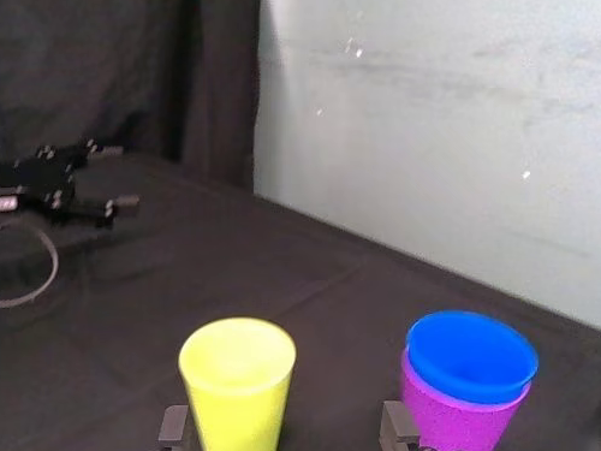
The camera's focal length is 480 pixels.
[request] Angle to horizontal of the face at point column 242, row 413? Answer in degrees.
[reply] About 82 deg.
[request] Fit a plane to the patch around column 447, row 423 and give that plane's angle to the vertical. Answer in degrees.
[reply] About 7 deg.
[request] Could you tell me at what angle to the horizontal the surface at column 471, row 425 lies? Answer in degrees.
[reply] About 83 deg.
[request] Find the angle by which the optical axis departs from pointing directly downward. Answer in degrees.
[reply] About 66 deg.
